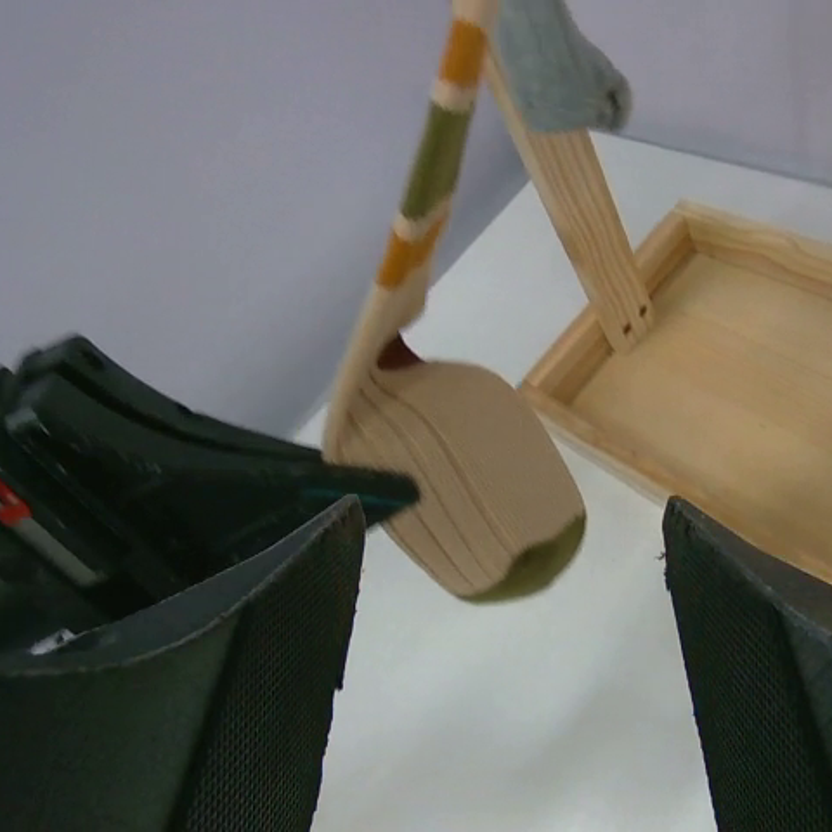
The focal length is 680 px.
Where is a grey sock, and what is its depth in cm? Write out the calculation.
Pixel: (565, 85)
Opposite edges: (503, 65), (614, 65)
Size in the image = 614 - 503 = 111 px
True size ~ 5.2 cm
Depth = focal length * true size / size in the image = 680 * 5.2 / 111 = 31.9 cm
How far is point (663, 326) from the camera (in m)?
0.602
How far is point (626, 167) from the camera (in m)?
0.735
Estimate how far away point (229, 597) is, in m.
0.092
